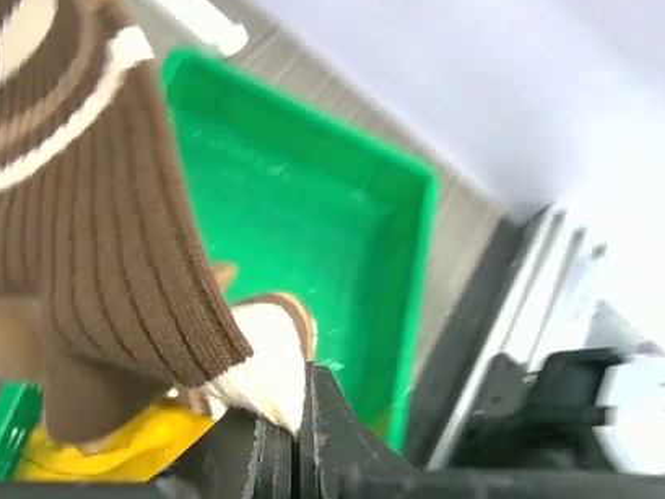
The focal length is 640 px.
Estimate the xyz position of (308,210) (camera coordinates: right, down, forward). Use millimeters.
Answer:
(-22, -33, 563)

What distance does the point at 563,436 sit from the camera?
1.311 feet

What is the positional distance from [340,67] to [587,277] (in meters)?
0.340

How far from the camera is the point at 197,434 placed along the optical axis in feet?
1.286

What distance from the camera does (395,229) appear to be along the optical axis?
0.574 m

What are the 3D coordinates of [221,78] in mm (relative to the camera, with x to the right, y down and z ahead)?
(-89, -135, 516)

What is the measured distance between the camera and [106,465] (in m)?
0.369

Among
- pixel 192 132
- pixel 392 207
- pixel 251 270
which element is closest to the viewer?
pixel 251 270

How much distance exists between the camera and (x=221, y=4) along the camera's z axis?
637 millimetres

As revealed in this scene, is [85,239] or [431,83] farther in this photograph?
[431,83]

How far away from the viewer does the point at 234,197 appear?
0.535m

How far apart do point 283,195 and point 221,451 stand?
0.479 m

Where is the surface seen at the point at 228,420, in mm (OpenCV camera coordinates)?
(-17, 27, 100)

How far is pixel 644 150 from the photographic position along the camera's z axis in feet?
2.066

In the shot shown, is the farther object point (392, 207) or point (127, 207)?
point (392, 207)

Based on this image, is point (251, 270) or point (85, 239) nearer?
point (85, 239)

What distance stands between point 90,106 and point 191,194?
40.4cm

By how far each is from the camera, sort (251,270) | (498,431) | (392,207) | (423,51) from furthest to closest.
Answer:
(423,51) → (392,207) → (251,270) → (498,431)

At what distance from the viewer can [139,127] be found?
4.32 inches

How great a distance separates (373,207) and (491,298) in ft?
0.489

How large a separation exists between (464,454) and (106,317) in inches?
17.36

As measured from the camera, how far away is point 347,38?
66.6cm
